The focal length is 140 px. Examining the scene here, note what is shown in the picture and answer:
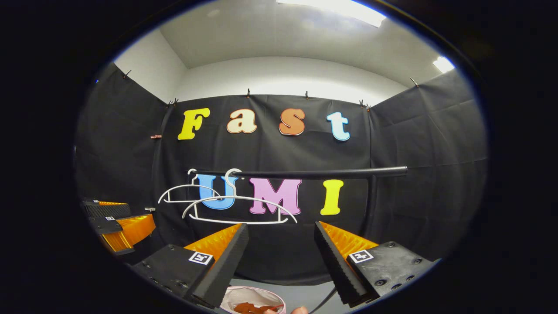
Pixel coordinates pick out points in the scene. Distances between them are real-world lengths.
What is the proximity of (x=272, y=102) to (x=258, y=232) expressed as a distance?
3.879 feet

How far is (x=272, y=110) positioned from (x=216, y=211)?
992 mm

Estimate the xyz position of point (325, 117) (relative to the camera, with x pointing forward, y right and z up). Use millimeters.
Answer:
(1099, 390, 414)

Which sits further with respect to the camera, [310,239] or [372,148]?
[372,148]

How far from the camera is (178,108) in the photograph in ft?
3.012

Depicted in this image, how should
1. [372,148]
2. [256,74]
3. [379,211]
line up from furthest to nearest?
[256,74] > [372,148] > [379,211]

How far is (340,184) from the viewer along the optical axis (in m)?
0.992

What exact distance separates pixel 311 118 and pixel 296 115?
130mm

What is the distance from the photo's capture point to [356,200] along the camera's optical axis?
975 mm

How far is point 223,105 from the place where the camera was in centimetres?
104.4

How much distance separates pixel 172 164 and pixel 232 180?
0.522m

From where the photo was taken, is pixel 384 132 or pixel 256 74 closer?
pixel 384 132

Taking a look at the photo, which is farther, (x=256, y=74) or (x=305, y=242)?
(x=256, y=74)

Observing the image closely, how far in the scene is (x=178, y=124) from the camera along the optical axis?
90.9cm

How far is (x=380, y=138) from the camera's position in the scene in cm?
100.3

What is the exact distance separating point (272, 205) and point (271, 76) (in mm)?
1470

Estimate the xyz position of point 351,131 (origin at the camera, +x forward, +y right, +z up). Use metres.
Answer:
(1.083, 0.623, 0.285)

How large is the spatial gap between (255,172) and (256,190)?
64.1cm

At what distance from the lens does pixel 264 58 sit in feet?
4.552

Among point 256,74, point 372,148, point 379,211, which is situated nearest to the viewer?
point 379,211

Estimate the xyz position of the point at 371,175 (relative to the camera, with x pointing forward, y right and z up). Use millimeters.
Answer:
(207, 161, -31)

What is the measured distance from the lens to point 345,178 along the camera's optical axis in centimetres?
23.2

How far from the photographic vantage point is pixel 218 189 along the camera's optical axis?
92.3 centimetres
